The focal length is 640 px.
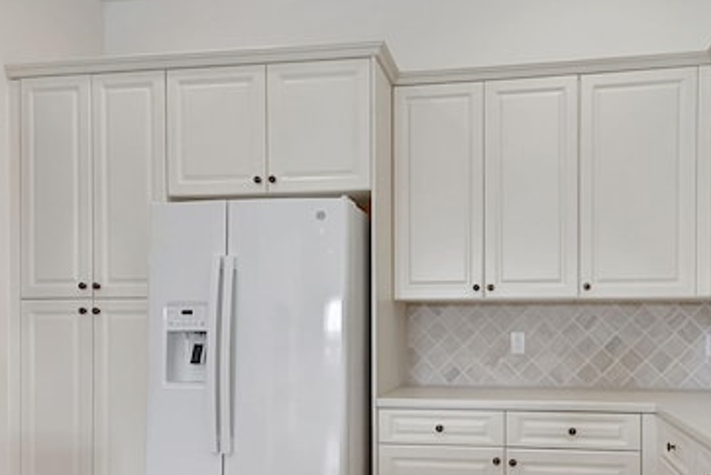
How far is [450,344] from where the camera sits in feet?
10.6

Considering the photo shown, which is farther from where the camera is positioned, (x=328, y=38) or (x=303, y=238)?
(x=328, y=38)

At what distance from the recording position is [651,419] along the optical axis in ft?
7.76

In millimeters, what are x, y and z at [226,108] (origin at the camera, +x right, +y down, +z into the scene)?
(-557, -571, 3095)

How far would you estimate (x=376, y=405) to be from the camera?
2765 mm

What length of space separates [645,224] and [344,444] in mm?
1636

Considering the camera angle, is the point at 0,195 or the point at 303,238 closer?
the point at 303,238

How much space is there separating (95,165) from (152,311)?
0.85 meters

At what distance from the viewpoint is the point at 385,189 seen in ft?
9.84

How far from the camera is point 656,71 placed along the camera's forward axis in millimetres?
2785

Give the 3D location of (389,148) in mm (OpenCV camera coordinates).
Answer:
(178, -418, 3092)

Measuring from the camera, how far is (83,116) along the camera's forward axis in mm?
3304

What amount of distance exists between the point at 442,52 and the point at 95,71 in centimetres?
166

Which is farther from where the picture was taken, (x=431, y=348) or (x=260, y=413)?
(x=431, y=348)

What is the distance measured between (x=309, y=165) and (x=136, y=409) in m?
1.37

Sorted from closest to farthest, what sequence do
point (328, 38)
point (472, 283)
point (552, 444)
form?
1. point (552, 444)
2. point (472, 283)
3. point (328, 38)

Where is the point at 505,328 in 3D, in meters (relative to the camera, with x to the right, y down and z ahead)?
(0.77, 0.46, 3.15)

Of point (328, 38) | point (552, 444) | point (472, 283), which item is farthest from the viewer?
point (328, 38)

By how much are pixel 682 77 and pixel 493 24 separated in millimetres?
1024

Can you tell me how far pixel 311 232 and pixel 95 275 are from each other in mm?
1177

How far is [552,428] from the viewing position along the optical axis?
98.9 inches

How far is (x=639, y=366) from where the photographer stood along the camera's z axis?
2928 mm

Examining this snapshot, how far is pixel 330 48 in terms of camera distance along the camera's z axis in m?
2.92
